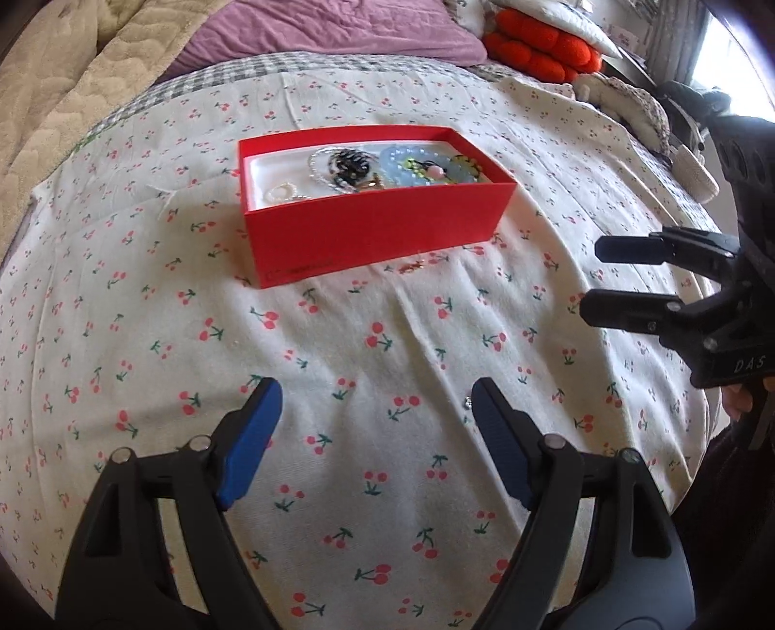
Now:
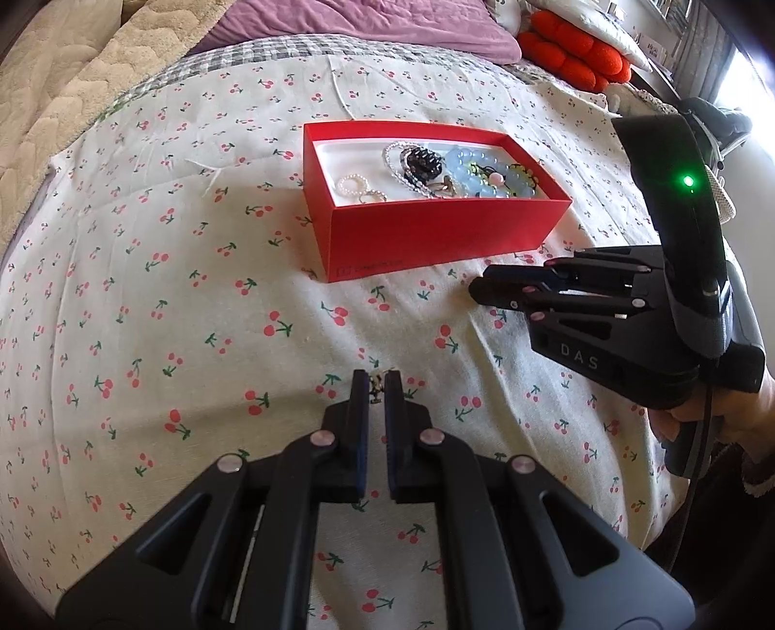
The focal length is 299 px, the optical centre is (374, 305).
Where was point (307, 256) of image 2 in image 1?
[243, 265]
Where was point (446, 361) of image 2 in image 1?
[377, 360]
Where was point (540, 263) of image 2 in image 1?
[492, 253]
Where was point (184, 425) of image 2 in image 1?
[132, 425]
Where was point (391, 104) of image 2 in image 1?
[342, 114]
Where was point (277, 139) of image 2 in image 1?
[227, 158]
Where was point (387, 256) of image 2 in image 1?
[313, 258]
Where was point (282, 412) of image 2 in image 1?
[213, 410]
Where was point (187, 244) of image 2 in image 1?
[142, 262]
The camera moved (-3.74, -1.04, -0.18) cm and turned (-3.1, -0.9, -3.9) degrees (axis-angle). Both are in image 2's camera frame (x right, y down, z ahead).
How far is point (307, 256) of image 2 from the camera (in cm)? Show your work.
In image 1: (243, 265)
Lens distortion: too large to triangulate
Depth ≈ 17.6 cm
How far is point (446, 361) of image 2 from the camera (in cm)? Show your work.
In image 1: (377, 360)
Lens distortion: small
With the camera's turn undone = (377, 360) rotated by (3.1, 0.9, 3.9) degrees = (378, 344)
Parallax in x = 378 - 446 = -68 px
Pixels from centre = 378 - 374 = 4 px
Depth = (focal length × move right - pixels from centre × move ahead) / parallax = (299 × (-3.74) - 4 × (-0.18)) / (-68) = (-1118.26 - (-0.72)) / (-68) = -1117.54 / (-68) = 16.4 cm
